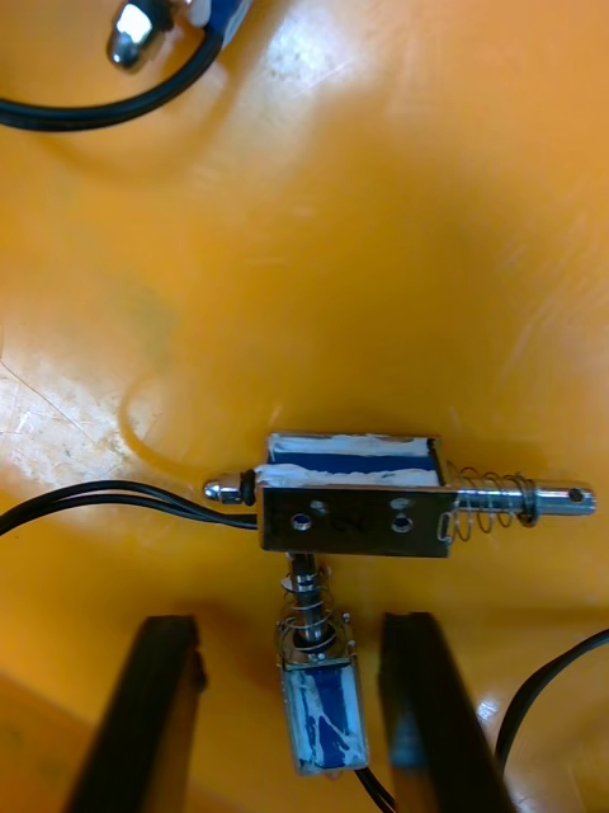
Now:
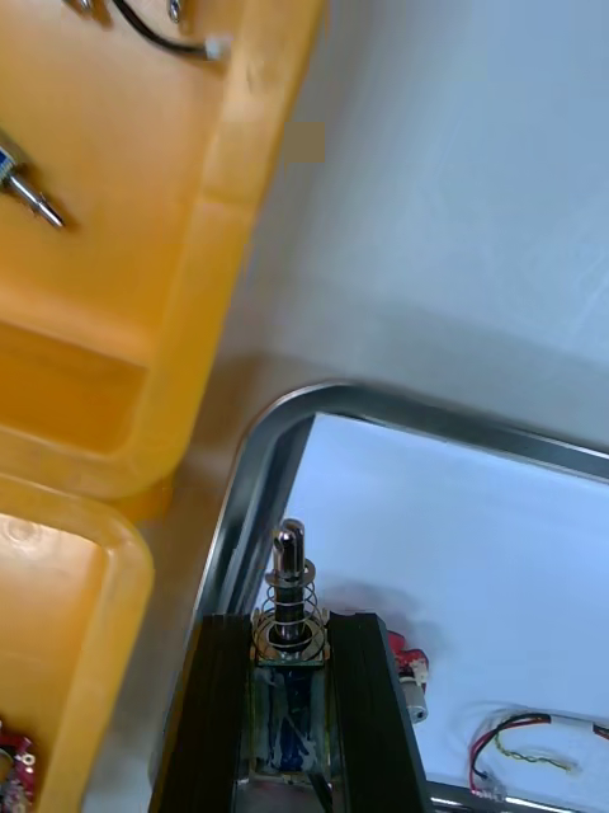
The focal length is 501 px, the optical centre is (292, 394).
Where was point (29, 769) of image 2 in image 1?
out of view
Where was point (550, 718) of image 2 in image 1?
out of view
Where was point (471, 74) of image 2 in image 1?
out of view
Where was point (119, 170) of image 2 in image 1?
out of view
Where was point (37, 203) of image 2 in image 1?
out of view
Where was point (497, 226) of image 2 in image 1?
out of view
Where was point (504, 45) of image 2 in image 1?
out of view
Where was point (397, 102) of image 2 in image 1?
out of view
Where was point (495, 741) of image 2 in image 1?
out of view
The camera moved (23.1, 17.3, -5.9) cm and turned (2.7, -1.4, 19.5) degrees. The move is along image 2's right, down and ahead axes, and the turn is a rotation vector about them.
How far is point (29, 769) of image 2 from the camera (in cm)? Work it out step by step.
Match in image 1: out of view, so can't triangulate
Depth by eye ~ 27.3 cm
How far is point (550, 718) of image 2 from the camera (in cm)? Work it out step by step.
Match in image 1: out of view, so can't triangulate
Depth by eye ~ 27.2 cm
